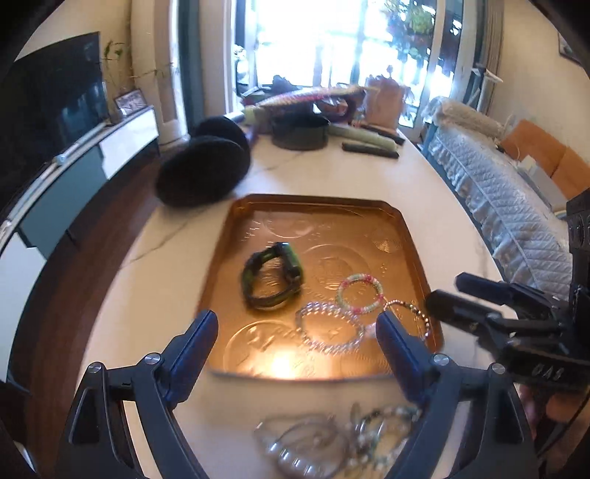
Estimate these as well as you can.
Does the gap between the lens and the copper tray near (221, 272) exceed 20 centimetres? Write 1 for yes and 0 for no.
Answer:
1
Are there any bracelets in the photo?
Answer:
Yes, there are bracelets in the photo.
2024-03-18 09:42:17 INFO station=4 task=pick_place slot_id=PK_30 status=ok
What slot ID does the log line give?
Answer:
The log line gives the slot ID as PK_30.
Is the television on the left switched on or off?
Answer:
It looks switched off
Which one is more in the foreground, the spot near (300, 132) or pixel (120, 216)? Use a full sentence.
Answer:
Between the spot near (300, 132) and pixel (120, 216), the one that comes first in depth is the spot near (300, 132).
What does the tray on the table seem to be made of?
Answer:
Copper-coloured metal
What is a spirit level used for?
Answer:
A spirit level is used to check whether a surface is level or upright.
